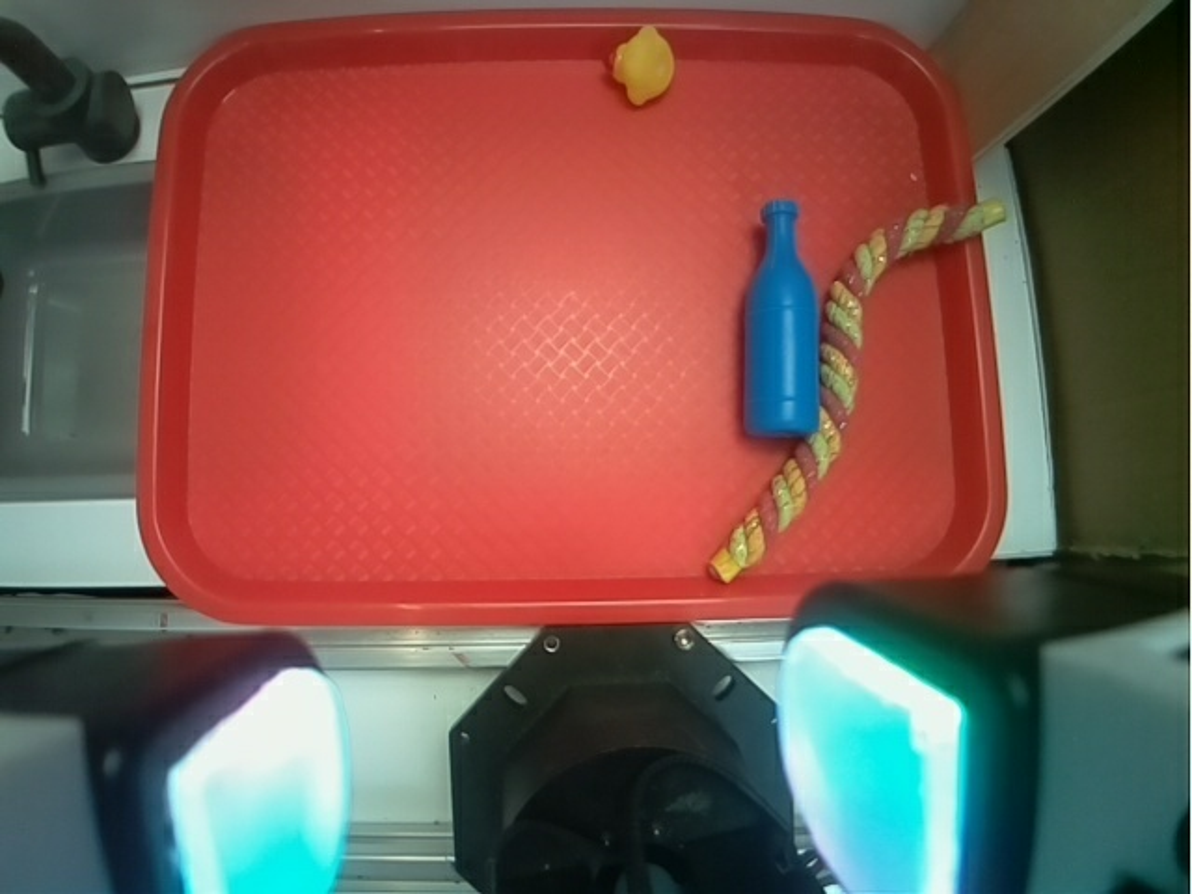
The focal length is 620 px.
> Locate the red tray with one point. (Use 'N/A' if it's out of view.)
(466,336)
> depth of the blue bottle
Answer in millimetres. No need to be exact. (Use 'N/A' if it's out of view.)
The camera is 266 millimeters from the blue bottle.
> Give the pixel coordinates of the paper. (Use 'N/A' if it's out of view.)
N/A
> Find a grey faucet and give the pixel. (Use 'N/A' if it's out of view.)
(66,103)
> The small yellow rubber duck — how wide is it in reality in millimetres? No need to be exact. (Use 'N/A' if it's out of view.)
31 millimeters or so.
